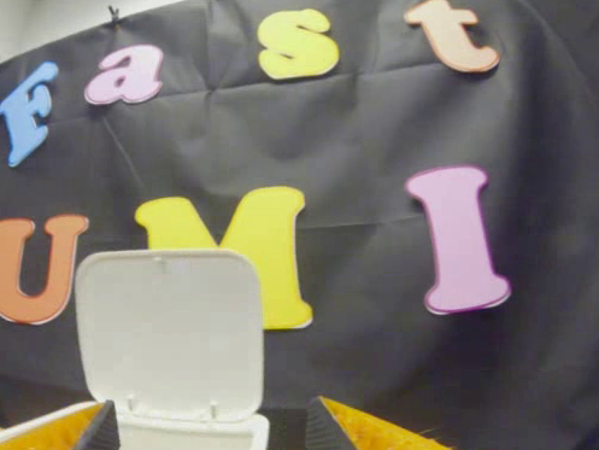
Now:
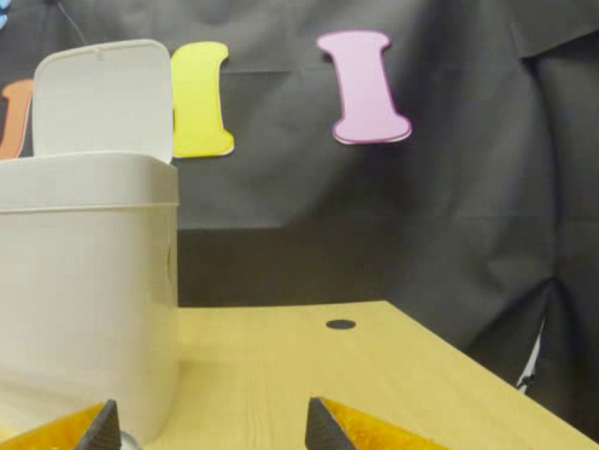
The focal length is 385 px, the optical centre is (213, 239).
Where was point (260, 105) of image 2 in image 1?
[342, 268]
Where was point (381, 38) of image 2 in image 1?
[477, 175]
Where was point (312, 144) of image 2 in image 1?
[401, 315]
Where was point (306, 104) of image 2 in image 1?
[395, 266]
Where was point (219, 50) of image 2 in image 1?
[294, 197]
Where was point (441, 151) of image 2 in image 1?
[534, 303]
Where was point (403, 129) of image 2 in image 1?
[501, 292]
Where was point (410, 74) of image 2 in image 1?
[506, 217]
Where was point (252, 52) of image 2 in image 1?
[331, 198]
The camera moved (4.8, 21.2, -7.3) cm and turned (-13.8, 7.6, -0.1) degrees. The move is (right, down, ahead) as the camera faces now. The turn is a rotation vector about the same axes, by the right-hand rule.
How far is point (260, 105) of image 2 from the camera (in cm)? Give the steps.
Match in image 1: (342, 268)
Lens distortion: too large to triangulate
Estimated depth ≈ 75.9 cm
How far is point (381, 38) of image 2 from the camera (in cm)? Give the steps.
Match in image 1: (477, 175)
Lens distortion: too large to triangulate
Estimated depth ≈ 67.1 cm
